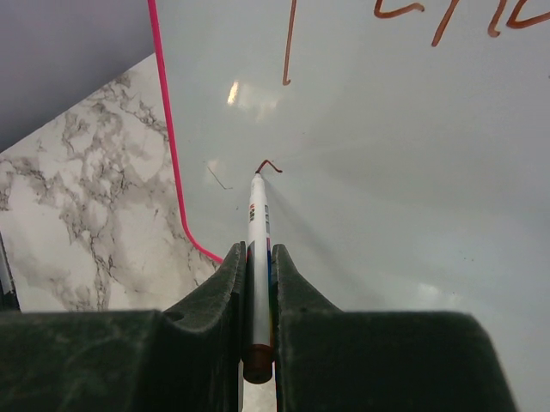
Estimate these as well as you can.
The point at [105, 186] vs the point at [207, 275]: how much deeper into the scene is the first? Answer in a sentence. That's about 8.4 cm.
Is the distance from the camera to the point at [195, 57] greater than the distance to the point at [109, 209]? Reply YES or NO. NO
Let me know the depth of the point at [351, 140]. Answer in a sentence. I'd say 16.6 cm.
At what distance from the camera does the point at [510, 152] appear? Tell me briefly. Around 13.1 cm.
What's the range from the camera to the point at [190, 317]? Tell me briefly. Looks like 7.4 cm.
Measure the straight-line distance from the point at [351, 140] to the point at [105, 186]. Tell me briefly. Around 33.3 cm, point to point.
dist the point at [207, 275] to the point at [195, 57]? Tell me briefly. roughly 19.2 cm
